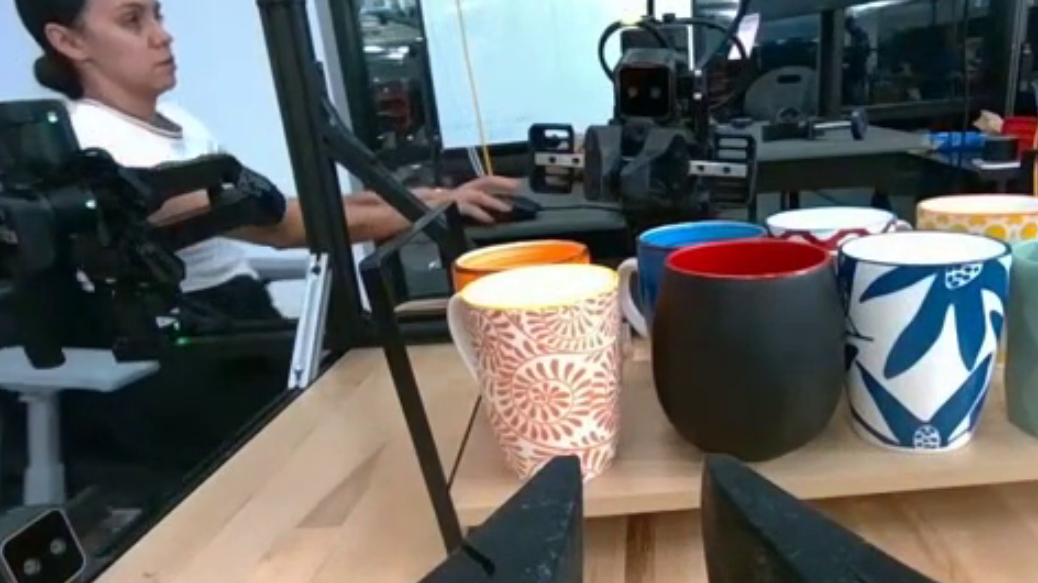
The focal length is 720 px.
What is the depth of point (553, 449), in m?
0.37
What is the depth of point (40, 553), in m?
0.39
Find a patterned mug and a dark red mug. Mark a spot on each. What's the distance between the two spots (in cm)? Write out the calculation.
Patterned mug: at (533, 315), depth: about 33.9 cm
Dark red mug: at (748, 320), depth: about 34.5 cm
Offset across the image: about 10.3 cm
Depth offset = 34.5 - 33.9 = 0.6 cm
Distance = sqrt(offset across the image^2 + depth offset^2) = sqrt(10.3^2 + 0.6^2) = 10.3 cm
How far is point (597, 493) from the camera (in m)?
0.38
